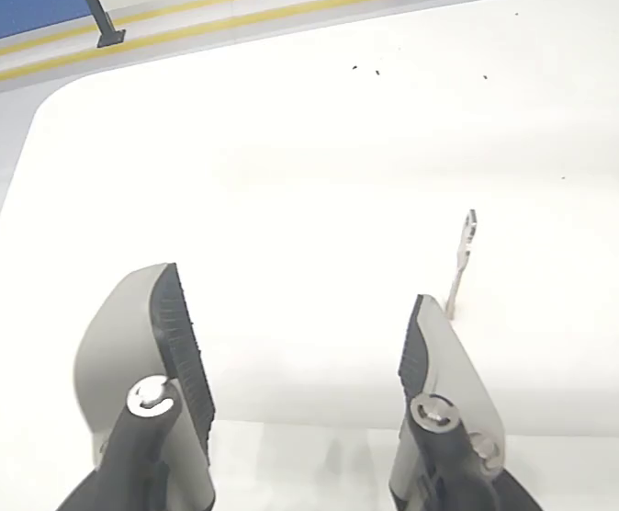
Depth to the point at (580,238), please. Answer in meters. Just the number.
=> 0.216
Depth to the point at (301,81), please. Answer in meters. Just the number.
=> 0.355
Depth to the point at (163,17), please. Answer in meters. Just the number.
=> 2.325
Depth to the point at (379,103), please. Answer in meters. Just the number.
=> 0.327
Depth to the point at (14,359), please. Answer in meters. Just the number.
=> 0.217
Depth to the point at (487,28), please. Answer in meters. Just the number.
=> 0.381
